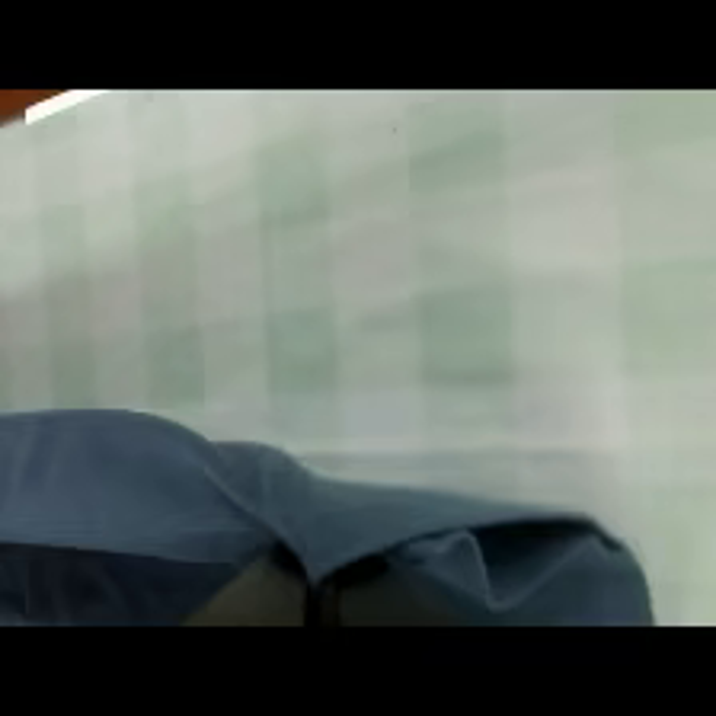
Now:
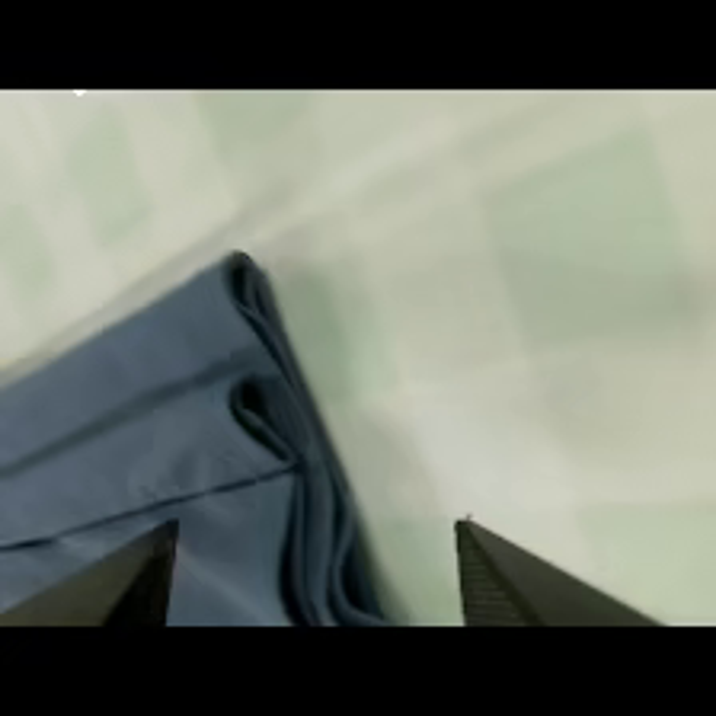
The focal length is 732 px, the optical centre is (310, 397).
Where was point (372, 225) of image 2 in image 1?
out of view
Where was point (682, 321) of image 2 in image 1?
out of view
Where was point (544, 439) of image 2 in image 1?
out of view
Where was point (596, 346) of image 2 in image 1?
out of view
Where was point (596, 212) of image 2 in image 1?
out of view
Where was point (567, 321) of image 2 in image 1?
out of view
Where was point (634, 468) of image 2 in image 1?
out of view
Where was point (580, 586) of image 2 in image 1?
on the gripper
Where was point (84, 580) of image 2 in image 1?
on the gripper
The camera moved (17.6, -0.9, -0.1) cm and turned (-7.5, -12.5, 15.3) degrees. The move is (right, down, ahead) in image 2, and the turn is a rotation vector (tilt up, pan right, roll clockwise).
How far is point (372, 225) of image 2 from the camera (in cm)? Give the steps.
Match in image 1: out of view, so can't triangulate
Depth by eye ≈ 21.0 cm
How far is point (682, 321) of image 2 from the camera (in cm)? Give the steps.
Match in image 1: out of view, so can't triangulate
Depth by eye ≈ 16.3 cm
